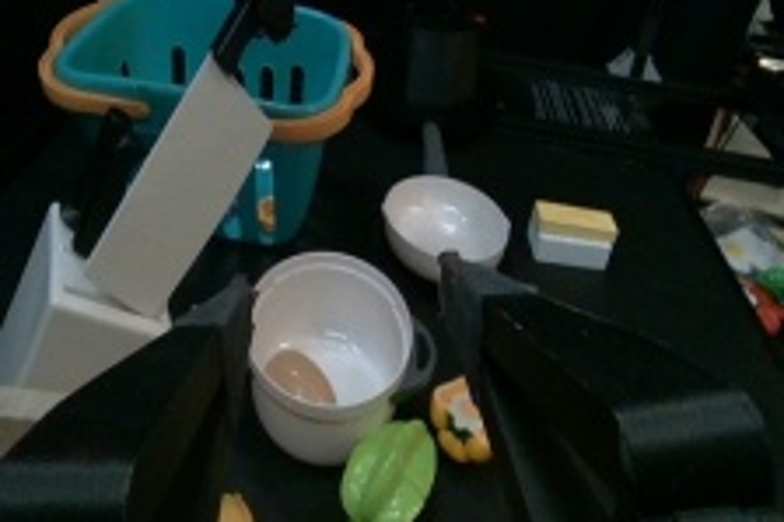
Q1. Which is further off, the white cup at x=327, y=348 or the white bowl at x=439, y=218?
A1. the white bowl

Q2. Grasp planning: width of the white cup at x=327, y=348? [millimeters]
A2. 124 millimeters

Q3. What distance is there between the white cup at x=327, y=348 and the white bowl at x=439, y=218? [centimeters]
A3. 19.0 centimeters

